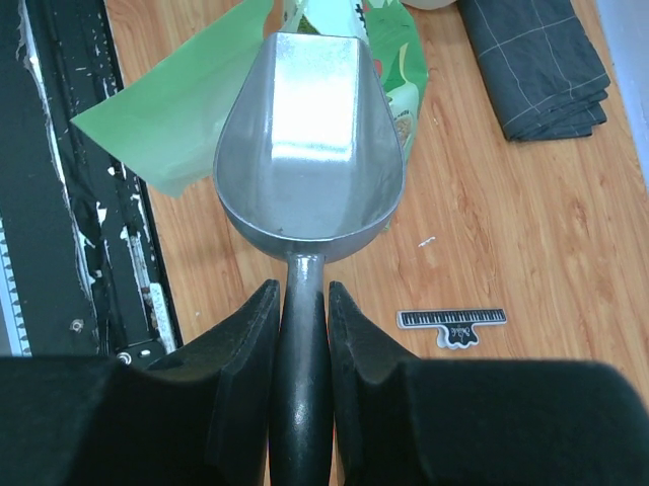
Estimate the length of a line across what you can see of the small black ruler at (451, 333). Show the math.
Physical span ≈ 4.5 cm
Endpoints: (451, 310), (452, 349)
Span in pixels = sqrt((452 - 451)^2 + (349 - 310)^2) = 39 px
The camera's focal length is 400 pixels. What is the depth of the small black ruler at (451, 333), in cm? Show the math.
Depth = focal length * physical span / span in pixels = 400 * 4.5 / 39 = 46.2 cm
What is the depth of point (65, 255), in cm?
35.6
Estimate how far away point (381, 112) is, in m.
0.187
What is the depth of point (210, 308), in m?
0.393
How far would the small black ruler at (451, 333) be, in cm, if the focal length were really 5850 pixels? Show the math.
Depth = focal length * physical span / span in pixels = 5850 * 4.5 / 39 = 675.0 cm
